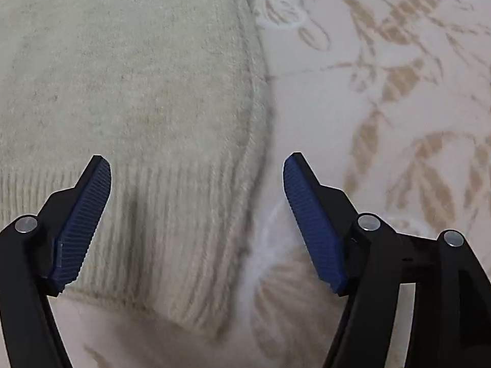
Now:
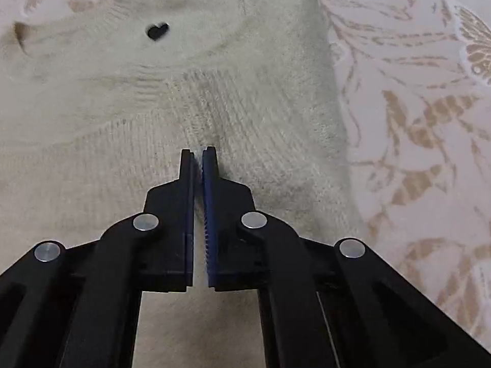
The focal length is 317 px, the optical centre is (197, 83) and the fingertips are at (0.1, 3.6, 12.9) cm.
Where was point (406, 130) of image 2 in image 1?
[376, 30]
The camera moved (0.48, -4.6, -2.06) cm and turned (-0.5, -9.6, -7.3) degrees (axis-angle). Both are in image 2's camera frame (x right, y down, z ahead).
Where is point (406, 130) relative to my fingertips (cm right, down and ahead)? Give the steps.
Same point in image 1: (376, 30)
Lens distortion: too large to triangulate
Estimated depth ≈ 16.2 cm
Right of the camera ≈ 12.8 cm
Down from the camera ≈ 2.9 cm
Offset = (right, down, depth) - fingertips = (12.8, 2.9, 16.2) - (0.1, 3.6, 12.9) = (12.7, -0.7, 3.3) cm
Between the fingers? no
